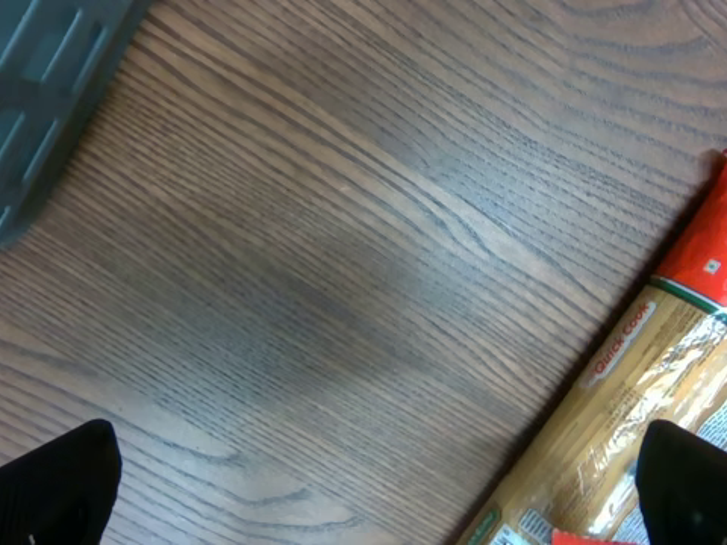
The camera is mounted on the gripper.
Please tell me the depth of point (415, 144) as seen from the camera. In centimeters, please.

22.5 centimeters

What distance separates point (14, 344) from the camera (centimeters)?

23.5 centimeters

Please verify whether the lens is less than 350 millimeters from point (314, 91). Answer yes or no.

yes

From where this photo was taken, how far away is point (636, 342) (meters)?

0.218 meters

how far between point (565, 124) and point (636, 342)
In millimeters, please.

105 millimeters

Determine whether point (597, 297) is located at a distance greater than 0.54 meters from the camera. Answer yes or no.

no

